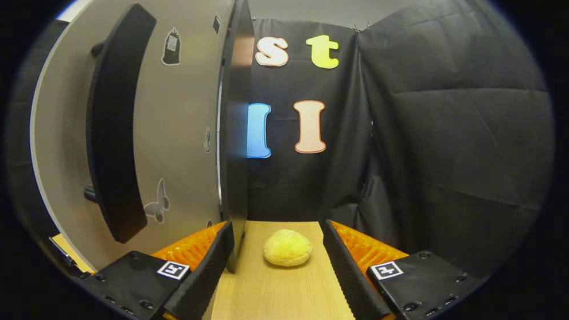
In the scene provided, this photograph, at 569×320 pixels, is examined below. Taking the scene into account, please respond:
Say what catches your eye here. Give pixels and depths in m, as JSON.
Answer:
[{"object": "yellow soft ball", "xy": [288, 248], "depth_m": 0.475}]

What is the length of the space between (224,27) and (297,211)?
94.5 centimetres

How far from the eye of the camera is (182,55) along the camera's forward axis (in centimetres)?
15.2

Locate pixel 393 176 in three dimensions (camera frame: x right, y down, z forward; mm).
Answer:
(471, 91, 685)

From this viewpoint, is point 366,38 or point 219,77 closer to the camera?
point 219,77

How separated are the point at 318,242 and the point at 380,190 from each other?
1.370 feet

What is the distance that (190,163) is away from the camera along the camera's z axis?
0.23 m

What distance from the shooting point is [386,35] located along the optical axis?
56.6 centimetres

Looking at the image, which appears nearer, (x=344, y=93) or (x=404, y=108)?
(x=404, y=108)

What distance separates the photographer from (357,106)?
851 mm

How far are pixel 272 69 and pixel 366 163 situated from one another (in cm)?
72.2

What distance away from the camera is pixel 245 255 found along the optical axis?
0.52 meters

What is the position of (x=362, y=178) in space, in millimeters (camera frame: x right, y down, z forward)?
(408, 113, 894)

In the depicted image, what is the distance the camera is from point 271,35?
753 mm

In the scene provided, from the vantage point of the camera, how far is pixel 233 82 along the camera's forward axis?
343 millimetres

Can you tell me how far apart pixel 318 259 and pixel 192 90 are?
611mm

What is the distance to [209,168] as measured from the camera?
0.30 meters

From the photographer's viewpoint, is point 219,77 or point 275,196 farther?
point 275,196
